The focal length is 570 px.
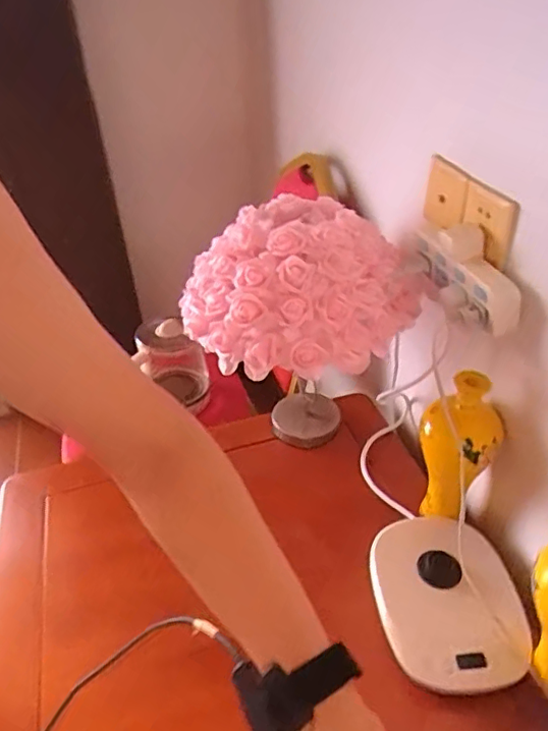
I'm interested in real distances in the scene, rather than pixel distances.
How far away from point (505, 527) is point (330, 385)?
1.398 ft

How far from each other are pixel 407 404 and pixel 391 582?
0.338m

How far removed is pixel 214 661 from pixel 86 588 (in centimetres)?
20.7

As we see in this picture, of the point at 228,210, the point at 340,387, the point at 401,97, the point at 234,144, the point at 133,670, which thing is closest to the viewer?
the point at 133,670

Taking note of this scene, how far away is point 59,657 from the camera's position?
0.698 meters

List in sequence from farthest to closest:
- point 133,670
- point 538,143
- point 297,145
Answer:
point 297,145, point 133,670, point 538,143

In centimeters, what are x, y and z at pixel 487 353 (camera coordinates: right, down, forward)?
(25.3, -1.4, 68.0)

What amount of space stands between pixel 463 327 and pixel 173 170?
48.78 inches

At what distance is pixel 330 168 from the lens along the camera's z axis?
1004 mm

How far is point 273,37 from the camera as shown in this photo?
1.183 metres

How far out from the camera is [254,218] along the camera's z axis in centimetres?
75.5

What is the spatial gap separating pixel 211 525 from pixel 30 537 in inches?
23.96

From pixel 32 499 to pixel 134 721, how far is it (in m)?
0.406

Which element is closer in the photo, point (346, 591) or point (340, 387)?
point (346, 591)

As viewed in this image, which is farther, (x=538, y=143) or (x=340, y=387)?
(x=340, y=387)

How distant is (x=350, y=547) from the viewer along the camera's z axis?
0.777 metres

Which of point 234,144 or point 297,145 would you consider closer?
point 297,145

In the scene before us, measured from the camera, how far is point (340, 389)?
1.077 meters

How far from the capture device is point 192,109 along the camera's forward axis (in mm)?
1505

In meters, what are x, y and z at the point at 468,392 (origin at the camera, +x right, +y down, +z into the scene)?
(0.233, 0.032, 0.687)

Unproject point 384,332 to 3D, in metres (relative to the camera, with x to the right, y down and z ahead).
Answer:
(0.143, -0.043, 0.740)

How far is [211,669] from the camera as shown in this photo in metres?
0.644

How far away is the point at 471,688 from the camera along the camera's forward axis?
0.615 m
